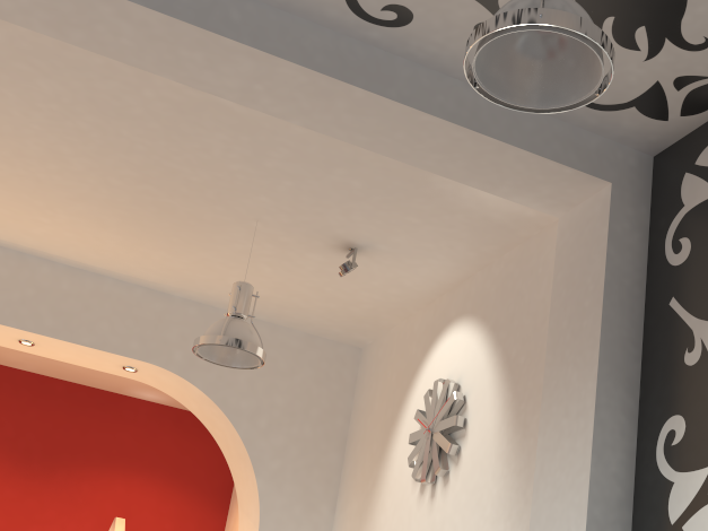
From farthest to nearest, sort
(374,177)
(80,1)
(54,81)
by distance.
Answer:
(374,177) > (54,81) > (80,1)

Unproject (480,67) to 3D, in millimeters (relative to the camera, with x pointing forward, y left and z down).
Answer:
(2653, -332, -518)

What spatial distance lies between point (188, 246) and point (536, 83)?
142 inches

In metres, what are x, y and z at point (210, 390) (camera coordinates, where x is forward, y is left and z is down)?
(6.65, 0.95, 0.83)

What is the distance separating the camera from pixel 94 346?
6.46m

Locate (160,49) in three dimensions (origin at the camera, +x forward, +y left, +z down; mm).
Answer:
(3818, 719, -804)

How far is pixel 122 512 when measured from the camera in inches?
357

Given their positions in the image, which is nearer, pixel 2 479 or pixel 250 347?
pixel 250 347

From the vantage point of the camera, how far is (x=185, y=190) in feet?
17.4

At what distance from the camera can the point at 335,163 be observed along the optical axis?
189 inches

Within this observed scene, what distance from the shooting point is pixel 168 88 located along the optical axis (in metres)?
4.44

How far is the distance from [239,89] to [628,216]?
166 cm

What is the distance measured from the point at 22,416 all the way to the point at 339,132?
5998 mm

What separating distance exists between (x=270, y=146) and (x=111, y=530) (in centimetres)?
527

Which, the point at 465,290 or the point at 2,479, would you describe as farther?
the point at 2,479

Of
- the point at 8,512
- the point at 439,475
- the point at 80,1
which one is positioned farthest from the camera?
the point at 8,512

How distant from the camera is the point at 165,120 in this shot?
15.4ft

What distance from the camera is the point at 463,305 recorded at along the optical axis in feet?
18.8

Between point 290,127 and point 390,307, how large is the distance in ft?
6.82

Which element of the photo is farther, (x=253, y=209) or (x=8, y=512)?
(x=8, y=512)

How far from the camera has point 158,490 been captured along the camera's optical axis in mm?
9265

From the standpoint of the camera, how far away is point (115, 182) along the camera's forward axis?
536 centimetres

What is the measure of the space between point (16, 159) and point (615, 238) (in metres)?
3.11
